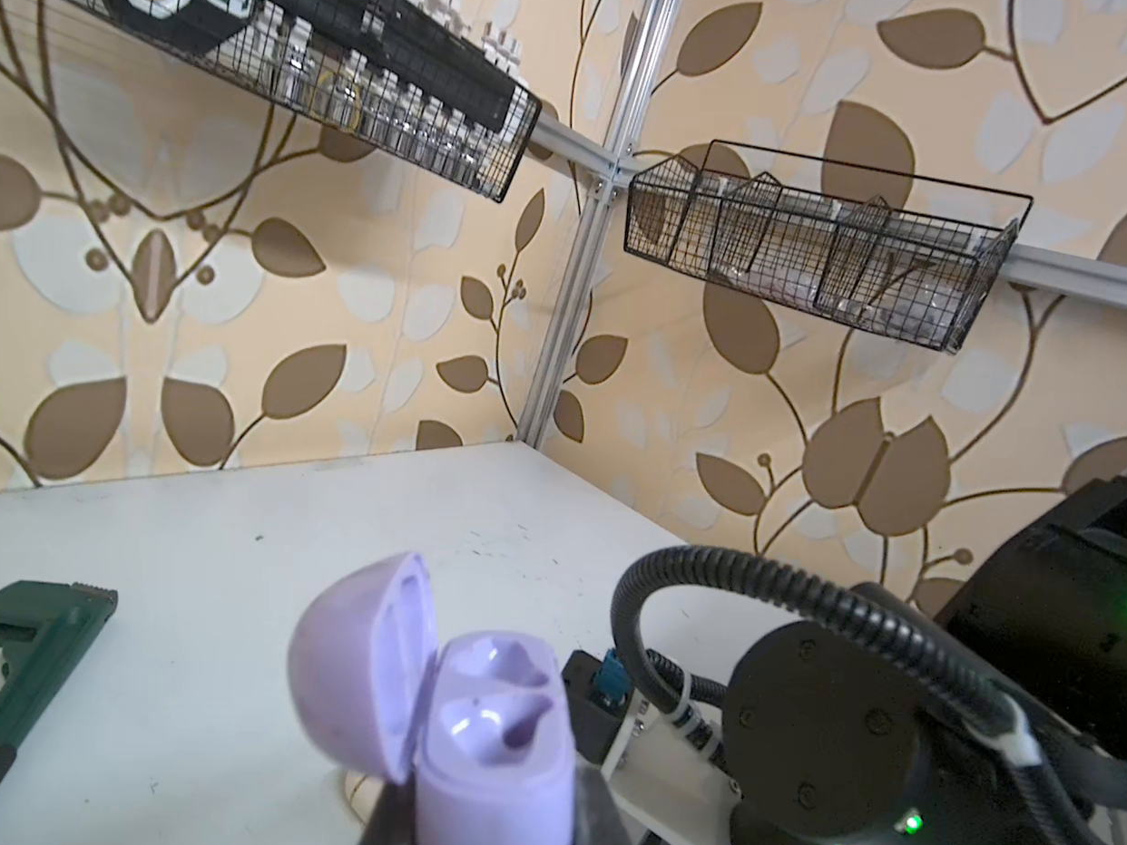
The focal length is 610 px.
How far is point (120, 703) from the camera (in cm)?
35.0
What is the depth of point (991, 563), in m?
0.224
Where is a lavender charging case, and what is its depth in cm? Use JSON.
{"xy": [456, 716], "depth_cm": 7.8}
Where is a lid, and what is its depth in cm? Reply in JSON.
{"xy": [366, 629], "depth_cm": 7.7}
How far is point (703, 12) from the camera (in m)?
0.816
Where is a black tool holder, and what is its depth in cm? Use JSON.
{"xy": [892, 270], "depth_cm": 62.4}
